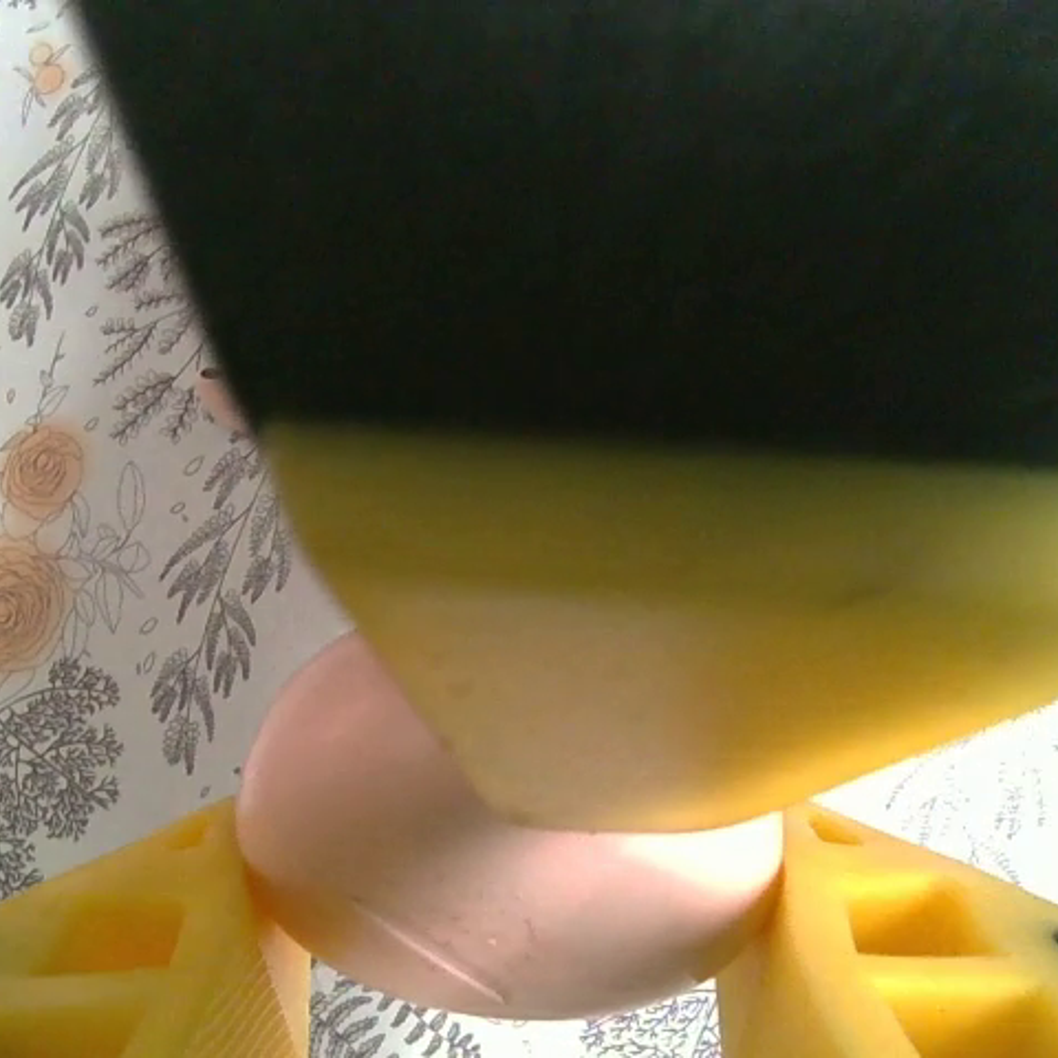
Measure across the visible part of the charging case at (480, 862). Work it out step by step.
Real span ≈ 4.3 cm
Endpoints: (248, 762), (720, 966)
Span in pixels = sqrt((720 - 248)^2 + (966 - 762)^2) = 514 px
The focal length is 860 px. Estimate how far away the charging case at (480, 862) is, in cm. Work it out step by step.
Distance = focal length * real span / span in pixels = 860 * 4.3 / 514 = 7.2 cm
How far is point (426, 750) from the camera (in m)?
0.065
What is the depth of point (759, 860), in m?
0.070
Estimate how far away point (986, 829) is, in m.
0.206
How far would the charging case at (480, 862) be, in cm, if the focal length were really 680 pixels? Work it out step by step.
Distance = focal length * real span / span in pixels = 680 * 4.3 / 514 = 5.7 cm
